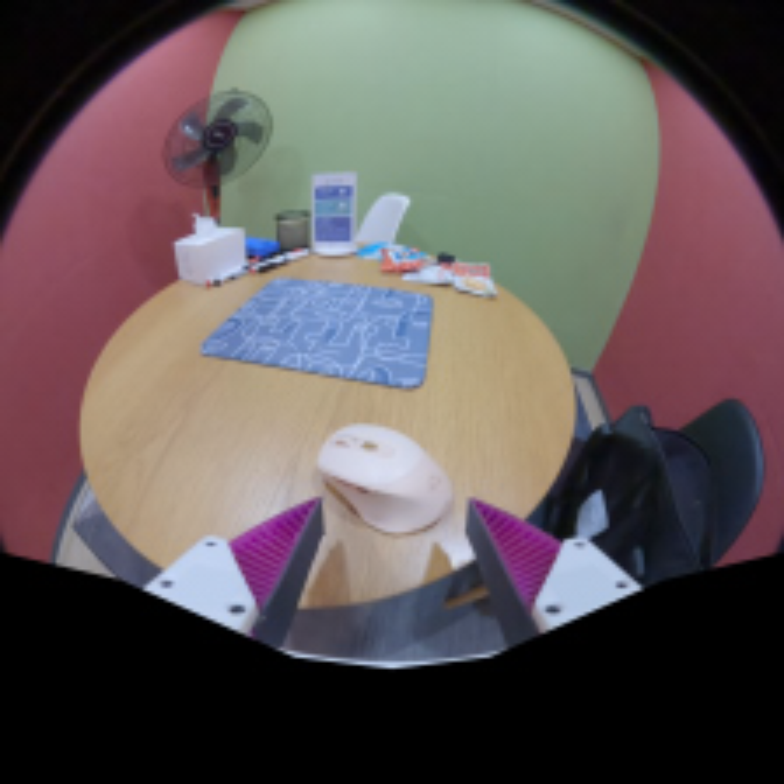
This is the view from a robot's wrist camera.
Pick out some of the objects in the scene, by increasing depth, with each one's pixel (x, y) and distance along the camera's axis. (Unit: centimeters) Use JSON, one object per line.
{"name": "beige computer mouse", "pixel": [386, 477], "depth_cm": 20.7}
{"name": "blue patterned mouse pad", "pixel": [320, 327], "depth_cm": 40.8}
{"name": "white tissue box", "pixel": [204, 257], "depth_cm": 47.5}
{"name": "white sign stand", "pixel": [334, 197], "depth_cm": 56.7}
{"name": "snack packet", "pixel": [474, 285], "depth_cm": 57.3}
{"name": "snack packet", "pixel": [432, 274], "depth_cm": 58.4}
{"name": "snack packet", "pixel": [390, 264], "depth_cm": 58.5}
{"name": "white chair", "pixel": [383, 222], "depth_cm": 100.1}

